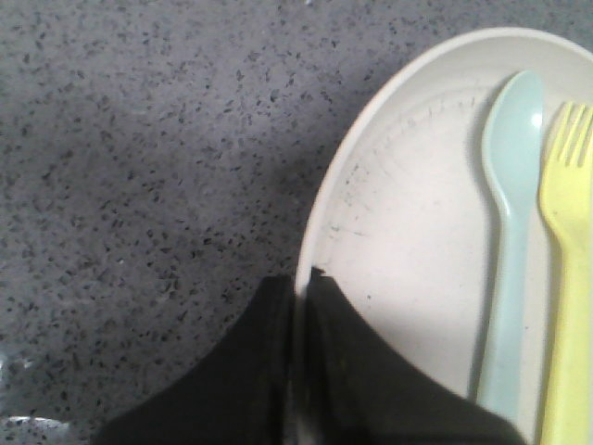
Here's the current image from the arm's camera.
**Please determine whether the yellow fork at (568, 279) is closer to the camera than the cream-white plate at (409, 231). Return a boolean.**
False

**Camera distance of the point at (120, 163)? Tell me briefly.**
Roughly 161 mm from the viewpoint.

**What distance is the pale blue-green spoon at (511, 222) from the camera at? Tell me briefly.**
Its depth is about 179 mm.

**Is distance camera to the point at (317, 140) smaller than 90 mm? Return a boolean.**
False

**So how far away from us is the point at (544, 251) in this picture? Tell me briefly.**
The depth is 192 mm.

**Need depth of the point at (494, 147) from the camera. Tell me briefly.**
I'd say 177 mm.

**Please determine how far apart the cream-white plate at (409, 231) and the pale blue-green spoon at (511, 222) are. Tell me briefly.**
Straight line: 49 mm.

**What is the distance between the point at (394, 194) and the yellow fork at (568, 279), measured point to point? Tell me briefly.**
It comes to 91 mm.

